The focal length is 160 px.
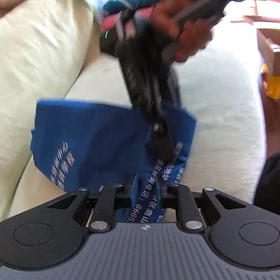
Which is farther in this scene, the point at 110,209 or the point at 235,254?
the point at 110,209

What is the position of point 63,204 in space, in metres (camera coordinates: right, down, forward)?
(-0.043, 0.036, 0.078)

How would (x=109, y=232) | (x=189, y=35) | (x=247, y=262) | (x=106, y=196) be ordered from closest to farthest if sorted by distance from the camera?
(x=247, y=262)
(x=109, y=232)
(x=106, y=196)
(x=189, y=35)

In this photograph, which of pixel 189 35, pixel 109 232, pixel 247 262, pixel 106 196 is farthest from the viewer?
pixel 189 35

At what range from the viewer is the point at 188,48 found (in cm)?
14.9

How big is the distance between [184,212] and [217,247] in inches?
1.01

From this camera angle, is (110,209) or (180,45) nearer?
(110,209)

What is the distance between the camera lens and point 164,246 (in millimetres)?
49

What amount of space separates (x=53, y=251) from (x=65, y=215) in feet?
0.077

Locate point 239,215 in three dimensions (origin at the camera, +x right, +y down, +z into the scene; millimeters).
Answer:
(46, 35, 58)

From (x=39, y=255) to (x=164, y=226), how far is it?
0.053m

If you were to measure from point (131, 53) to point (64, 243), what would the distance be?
5.93 inches

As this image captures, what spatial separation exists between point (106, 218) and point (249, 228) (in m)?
0.064

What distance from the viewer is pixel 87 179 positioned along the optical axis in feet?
0.615

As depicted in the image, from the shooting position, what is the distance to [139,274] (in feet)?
0.123

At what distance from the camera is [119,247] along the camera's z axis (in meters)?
0.050

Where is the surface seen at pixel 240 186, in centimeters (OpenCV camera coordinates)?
(10.9, 5.1, 14.5)

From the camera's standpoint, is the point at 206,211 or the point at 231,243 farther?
the point at 206,211

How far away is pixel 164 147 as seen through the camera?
16.1 cm

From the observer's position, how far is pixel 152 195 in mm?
156

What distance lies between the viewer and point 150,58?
0.155 m

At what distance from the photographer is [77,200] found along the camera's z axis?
79mm
